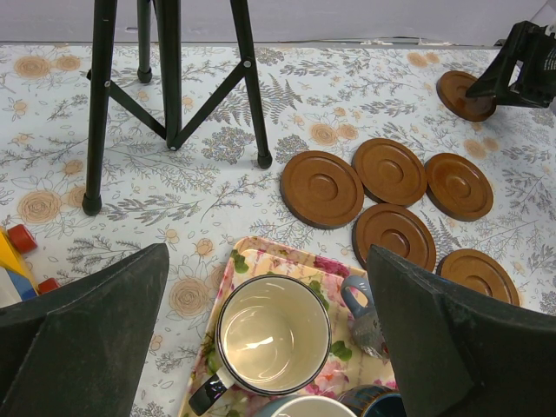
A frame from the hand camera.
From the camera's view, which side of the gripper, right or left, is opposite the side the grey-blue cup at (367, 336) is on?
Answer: left
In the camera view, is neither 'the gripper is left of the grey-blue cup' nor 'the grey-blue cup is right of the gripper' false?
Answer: yes
